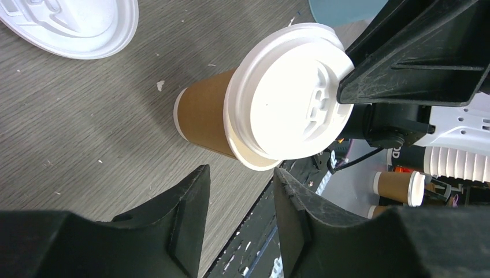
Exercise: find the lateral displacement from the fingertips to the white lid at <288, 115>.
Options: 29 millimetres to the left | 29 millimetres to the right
29 millimetres to the right
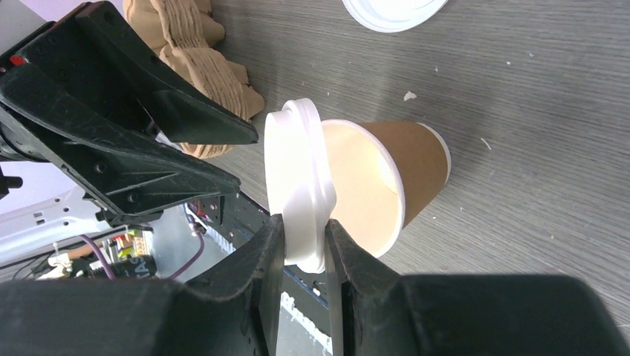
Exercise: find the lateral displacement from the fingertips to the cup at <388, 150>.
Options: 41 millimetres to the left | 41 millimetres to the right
41 millimetres to the right
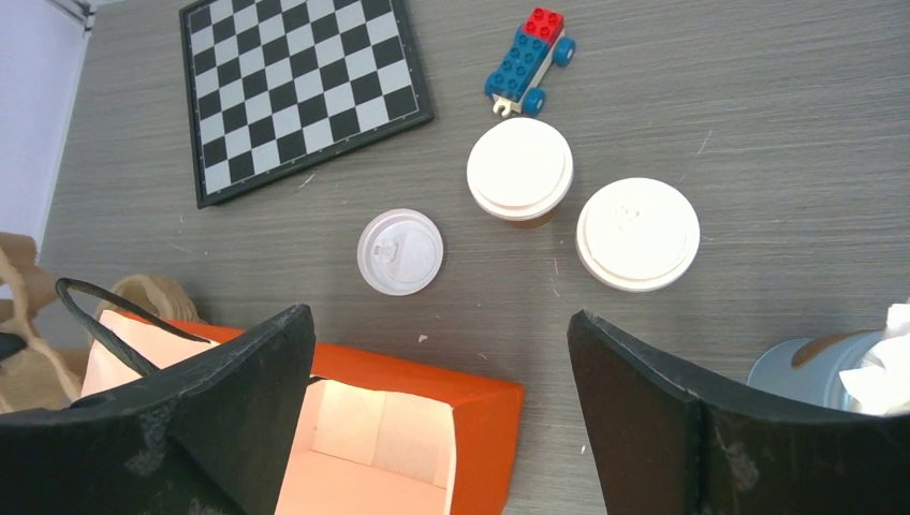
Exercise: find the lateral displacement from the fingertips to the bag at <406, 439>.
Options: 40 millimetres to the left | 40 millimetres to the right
40 millimetres to the left
